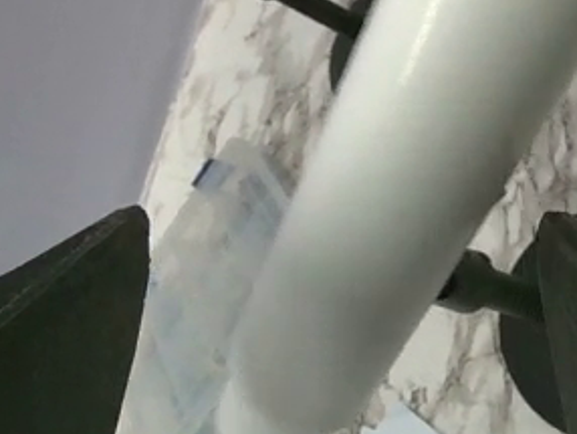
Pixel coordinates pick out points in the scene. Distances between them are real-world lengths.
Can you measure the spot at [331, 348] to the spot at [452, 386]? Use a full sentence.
The distance of the spot at [331, 348] from the spot at [452, 386] is about 32.8 cm.
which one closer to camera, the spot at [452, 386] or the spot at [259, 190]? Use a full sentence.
Between the spot at [259, 190] and the spot at [452, 386], the nearer to the camera turns out to be the spot at [452, 386].
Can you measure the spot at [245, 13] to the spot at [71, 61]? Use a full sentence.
The spot at [245, 13] and the spot at [71, 61] are 15.3 cm apart.
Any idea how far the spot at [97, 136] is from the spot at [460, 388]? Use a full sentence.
The vector from the spot at [97, 136] to the spot at [460, 388] has a length of 41.3 cm.
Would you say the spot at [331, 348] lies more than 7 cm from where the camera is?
Yes.
